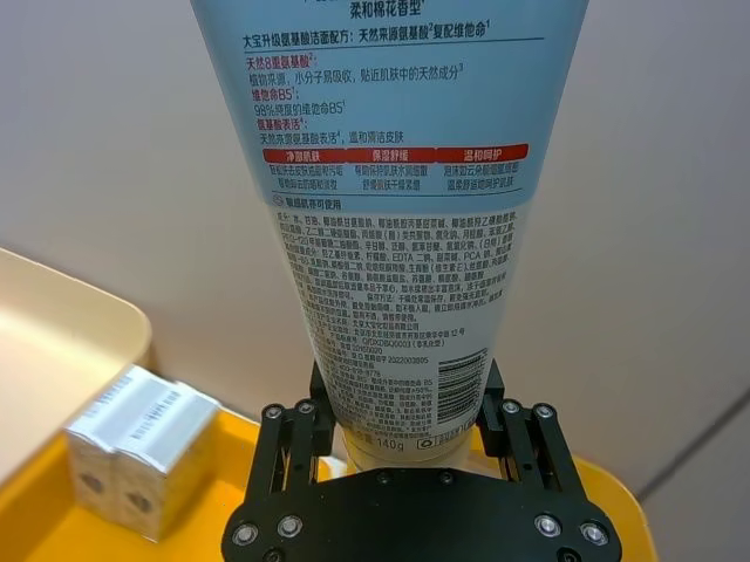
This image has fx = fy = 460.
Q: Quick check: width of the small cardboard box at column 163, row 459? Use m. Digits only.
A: 0.103
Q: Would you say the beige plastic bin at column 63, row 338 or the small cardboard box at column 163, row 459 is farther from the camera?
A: beige plastic bin
